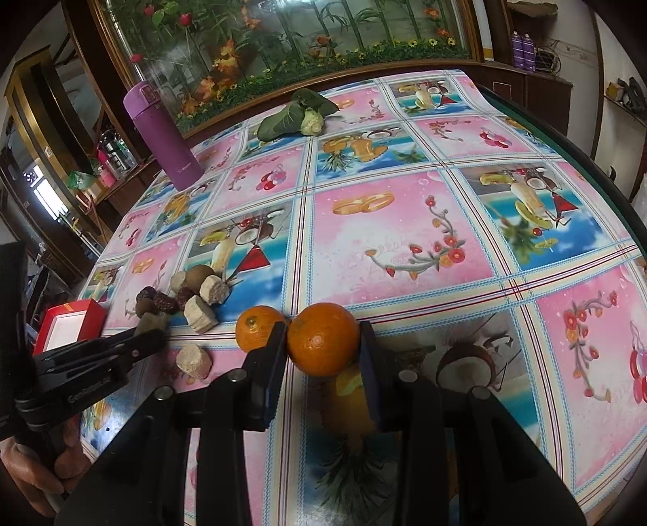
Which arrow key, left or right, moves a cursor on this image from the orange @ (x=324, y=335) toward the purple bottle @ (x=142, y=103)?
left

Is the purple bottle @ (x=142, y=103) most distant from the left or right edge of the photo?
right

